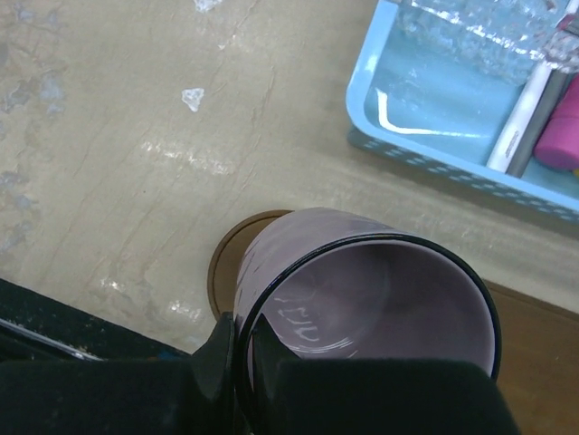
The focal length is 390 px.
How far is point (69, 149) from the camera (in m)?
0.296
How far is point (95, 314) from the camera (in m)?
0.300
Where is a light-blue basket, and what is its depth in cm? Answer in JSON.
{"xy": [429, 108], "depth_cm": 27.1}
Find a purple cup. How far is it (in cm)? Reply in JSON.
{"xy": [363, 292], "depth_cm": 18.7}
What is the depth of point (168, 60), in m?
0.287
